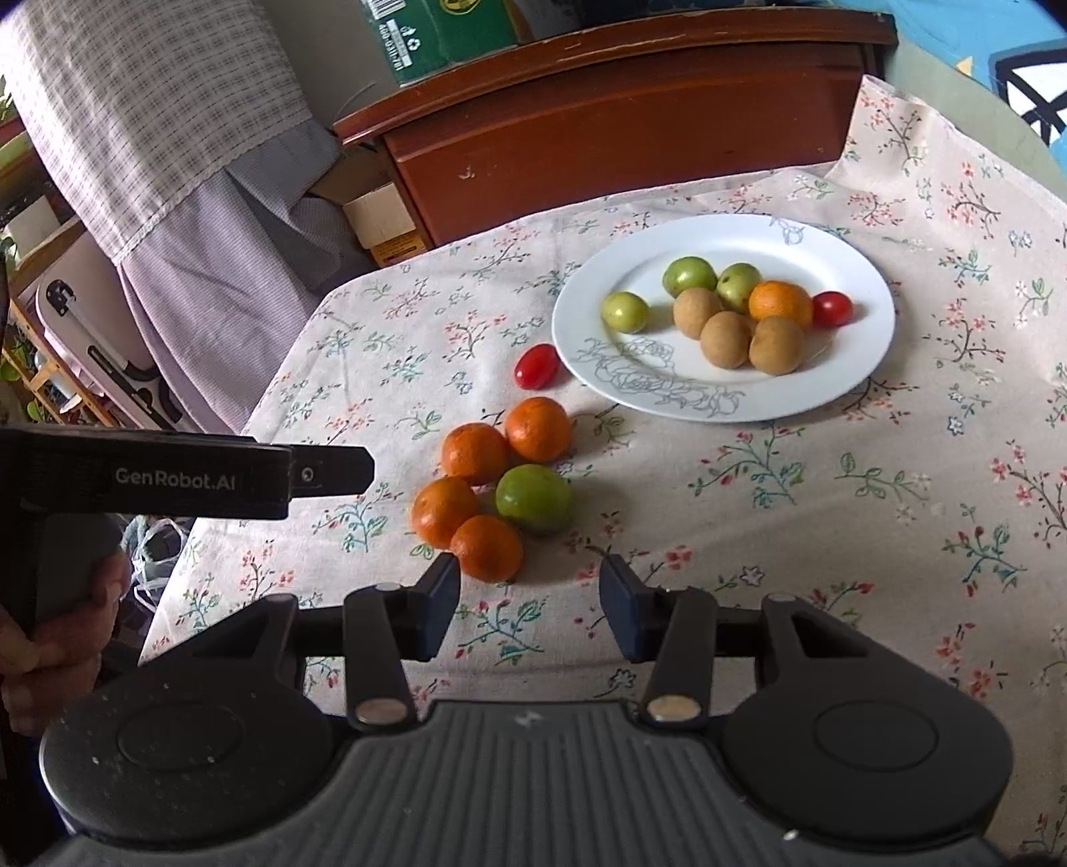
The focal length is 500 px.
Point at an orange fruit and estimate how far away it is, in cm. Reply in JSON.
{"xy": [487, 546], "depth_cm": 19.2}
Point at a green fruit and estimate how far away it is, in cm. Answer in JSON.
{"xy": [535, 498], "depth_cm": 20.2}
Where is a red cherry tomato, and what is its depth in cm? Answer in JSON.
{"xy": [539, 365], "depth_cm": 27.5}
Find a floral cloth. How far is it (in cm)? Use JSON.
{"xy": [909, 507], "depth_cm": 15.8}
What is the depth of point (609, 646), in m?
0.17
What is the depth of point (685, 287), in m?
0.27
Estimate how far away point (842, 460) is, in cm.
18.6
